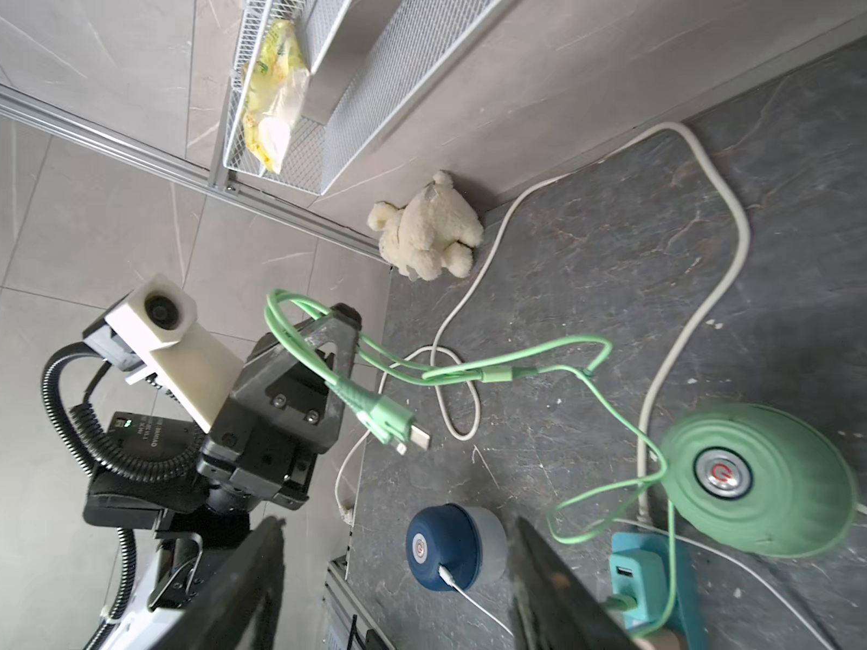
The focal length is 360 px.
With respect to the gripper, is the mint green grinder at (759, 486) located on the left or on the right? right
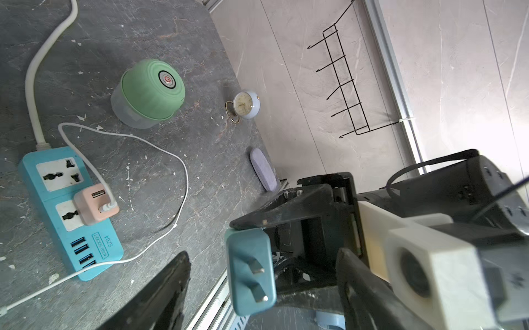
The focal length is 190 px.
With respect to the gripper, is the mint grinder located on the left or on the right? left
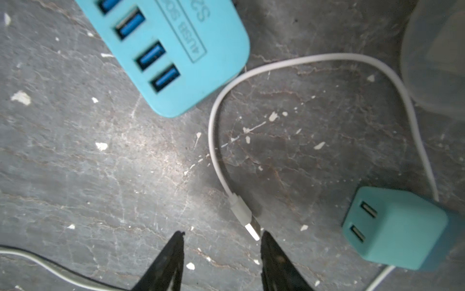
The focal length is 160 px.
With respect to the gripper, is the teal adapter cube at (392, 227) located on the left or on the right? right
